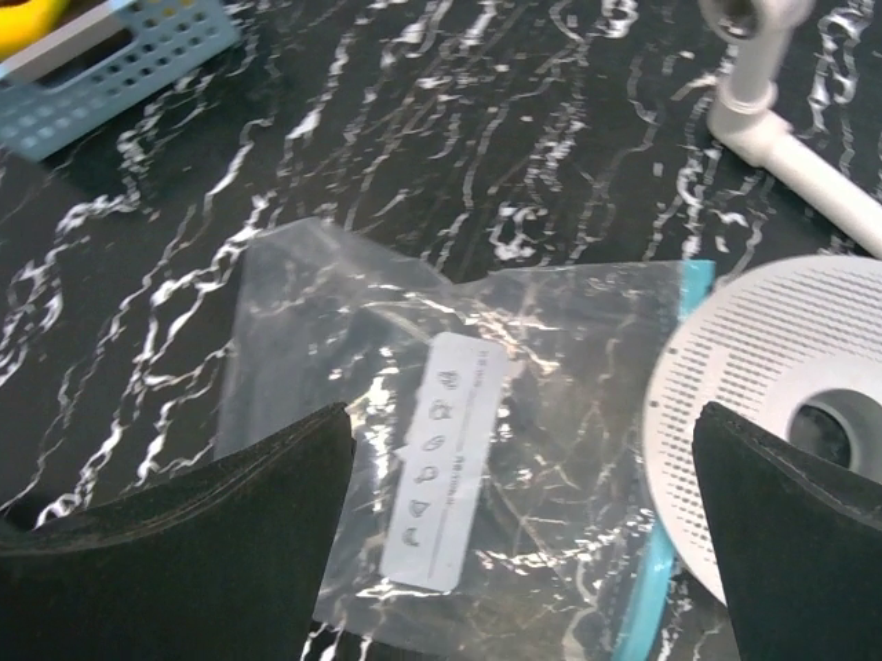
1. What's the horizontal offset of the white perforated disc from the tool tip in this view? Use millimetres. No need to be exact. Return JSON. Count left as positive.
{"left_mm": -163}
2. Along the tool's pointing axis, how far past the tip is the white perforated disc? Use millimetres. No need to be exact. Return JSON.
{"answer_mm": 117}
